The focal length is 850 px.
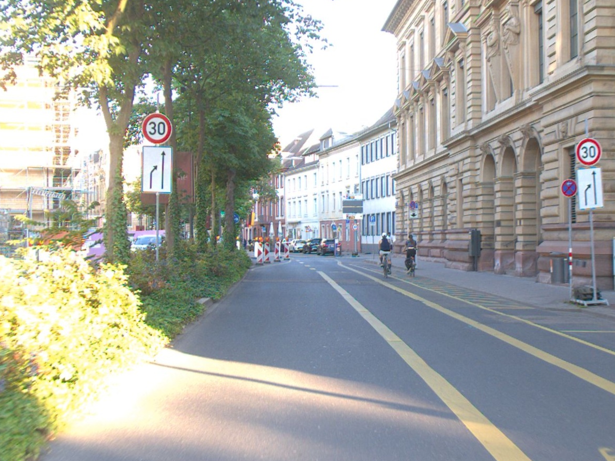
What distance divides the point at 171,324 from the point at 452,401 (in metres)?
5.21

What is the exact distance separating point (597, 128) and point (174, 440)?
18733 mm

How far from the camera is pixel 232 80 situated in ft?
81.4

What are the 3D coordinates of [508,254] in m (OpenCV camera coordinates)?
(7.77, 0.89, 32.41)

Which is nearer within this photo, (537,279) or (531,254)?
(537,279)

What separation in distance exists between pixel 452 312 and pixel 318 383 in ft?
29.5

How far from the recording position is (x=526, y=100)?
28017mm

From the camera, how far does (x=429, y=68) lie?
165 feet

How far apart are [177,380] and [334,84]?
32.8m

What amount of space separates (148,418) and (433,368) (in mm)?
3898

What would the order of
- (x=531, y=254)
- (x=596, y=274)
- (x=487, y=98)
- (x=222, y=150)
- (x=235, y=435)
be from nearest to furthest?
(x=235, y=435)
(x=596, y=274)
(x=531, y=254)
(x=222, y=150)
(x=487, y=98)

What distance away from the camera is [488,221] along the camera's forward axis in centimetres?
3534

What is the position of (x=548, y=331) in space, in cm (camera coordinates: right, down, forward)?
(398, 159, 1378)

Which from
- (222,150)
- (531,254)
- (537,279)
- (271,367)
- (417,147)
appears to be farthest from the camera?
(417,147)

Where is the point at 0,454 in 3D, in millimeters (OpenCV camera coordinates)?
(-1880, 1315, 5370)

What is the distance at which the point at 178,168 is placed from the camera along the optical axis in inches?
752

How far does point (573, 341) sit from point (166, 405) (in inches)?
280

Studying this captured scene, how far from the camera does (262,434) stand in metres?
6.72

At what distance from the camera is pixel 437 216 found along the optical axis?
47.9m

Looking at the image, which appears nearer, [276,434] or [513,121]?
[276,434]

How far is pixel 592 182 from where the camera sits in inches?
734

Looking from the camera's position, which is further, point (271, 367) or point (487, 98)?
point (487, 98)

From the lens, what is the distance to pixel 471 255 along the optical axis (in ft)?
118
